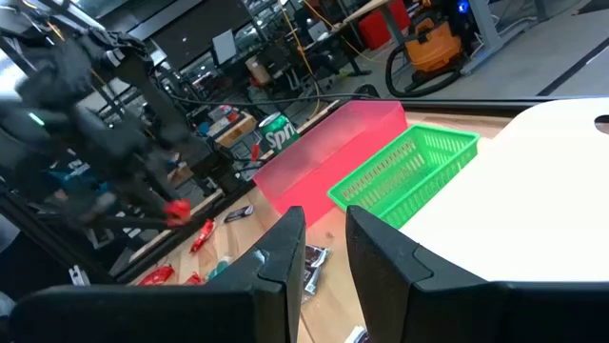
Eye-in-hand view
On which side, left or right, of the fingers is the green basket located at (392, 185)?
I'm going with right.

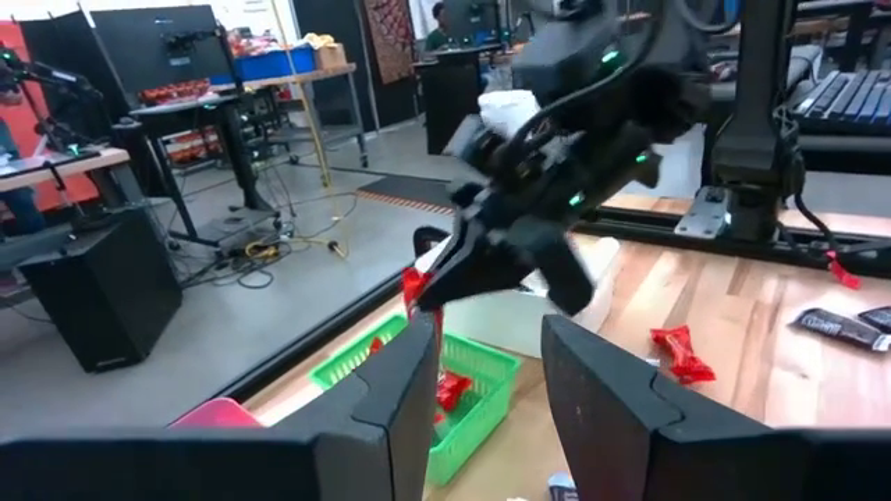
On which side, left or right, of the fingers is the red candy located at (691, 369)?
I'm going with right.

